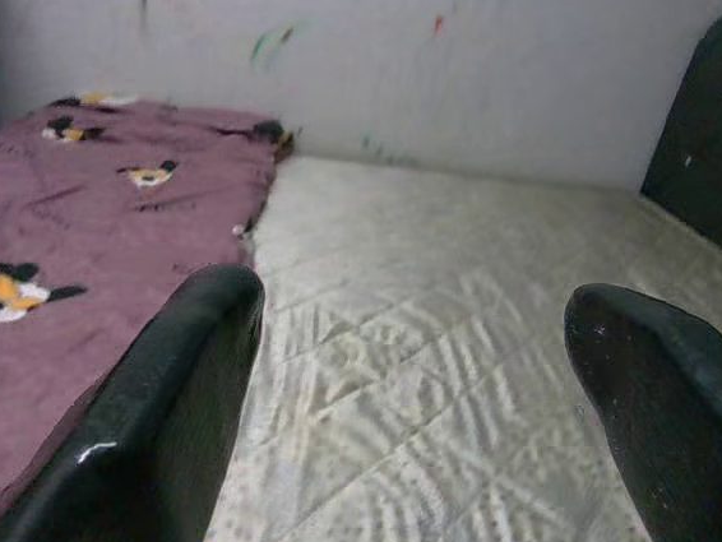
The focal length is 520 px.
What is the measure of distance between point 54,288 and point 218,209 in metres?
0.315

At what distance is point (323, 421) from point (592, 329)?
0.515 meters

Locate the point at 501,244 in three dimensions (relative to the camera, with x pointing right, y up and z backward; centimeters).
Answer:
(28.5, 5.4, -103.8)

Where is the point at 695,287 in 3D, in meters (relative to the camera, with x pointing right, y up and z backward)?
(0.658, -0.033, -0.990)

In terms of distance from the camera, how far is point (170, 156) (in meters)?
1.116

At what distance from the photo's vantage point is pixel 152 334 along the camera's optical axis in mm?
74

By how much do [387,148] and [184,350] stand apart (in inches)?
53.65

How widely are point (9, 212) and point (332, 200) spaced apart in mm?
573

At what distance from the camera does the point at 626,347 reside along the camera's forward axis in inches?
3.14

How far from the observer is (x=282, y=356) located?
2.168 ft

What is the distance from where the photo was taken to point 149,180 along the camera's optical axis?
1.012 meters

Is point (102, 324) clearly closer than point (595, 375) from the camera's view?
No

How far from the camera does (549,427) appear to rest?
0.606 m

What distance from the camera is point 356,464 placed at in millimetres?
530

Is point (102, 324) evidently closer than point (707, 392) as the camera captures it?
No

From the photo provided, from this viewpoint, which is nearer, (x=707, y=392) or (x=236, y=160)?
(x=707, y=392)

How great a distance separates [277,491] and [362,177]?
89.3 cm

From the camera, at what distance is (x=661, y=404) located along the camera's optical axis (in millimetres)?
71

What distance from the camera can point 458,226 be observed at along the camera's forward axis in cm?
108.8

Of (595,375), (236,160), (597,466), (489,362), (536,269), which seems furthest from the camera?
(236,160)

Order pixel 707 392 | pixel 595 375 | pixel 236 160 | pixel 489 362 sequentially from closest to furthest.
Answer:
1. pixel 707 392
2. pixel 595 375
3. pixel 489 362
4. pixel 236 160

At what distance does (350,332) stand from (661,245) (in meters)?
0.834

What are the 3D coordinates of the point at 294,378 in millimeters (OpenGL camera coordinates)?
(-81, -129, -631)
